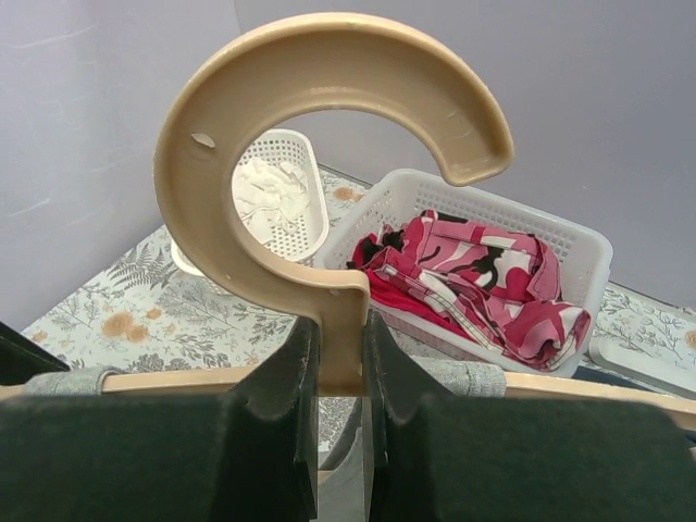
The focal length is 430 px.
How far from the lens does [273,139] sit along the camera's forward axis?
32.89 inches

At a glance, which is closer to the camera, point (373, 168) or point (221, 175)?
point (221, 175)

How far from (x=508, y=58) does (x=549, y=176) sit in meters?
0.185

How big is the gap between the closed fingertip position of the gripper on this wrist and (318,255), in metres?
0.445

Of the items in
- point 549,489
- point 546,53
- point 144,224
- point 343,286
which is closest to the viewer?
point 549,489

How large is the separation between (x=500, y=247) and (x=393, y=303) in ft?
0.705

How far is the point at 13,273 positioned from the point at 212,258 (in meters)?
0.712

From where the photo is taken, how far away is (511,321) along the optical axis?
560 millimetres

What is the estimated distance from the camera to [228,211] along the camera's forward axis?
9.7 cm

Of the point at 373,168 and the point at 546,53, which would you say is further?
the point at 373,168

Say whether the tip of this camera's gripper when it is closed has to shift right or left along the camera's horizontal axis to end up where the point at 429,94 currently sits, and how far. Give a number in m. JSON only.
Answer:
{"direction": "right", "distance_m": 0.017}

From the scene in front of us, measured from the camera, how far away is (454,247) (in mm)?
665

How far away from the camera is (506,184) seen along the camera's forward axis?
0.696m

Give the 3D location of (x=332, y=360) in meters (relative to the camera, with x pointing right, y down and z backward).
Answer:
(-0.005, 0.030, -0.135)

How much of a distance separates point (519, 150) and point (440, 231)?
167 mm

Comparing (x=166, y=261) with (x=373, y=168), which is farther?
(x=373, y=168)

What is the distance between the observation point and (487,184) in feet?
2.340

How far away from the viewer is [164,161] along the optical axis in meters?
0.085

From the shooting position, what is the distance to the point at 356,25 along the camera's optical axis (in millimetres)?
72

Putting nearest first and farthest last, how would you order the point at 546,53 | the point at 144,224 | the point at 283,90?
1. the point at 283,90
2. the point at 546,53
3. the point at 144,224

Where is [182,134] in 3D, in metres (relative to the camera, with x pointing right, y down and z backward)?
(-0.032, -0.025, -0.082)

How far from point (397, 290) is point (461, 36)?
1.213ft

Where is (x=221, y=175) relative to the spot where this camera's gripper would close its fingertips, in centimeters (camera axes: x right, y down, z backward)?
(-2.5, -3.8, 5.9)

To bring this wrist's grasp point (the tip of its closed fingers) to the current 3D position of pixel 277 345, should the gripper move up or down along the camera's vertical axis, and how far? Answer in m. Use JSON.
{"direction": "down", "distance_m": 0.096}

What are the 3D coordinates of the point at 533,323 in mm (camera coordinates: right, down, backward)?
(214, 67, -493)

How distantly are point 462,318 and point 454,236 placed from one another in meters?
0.202

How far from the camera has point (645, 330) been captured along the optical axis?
0.610 meters
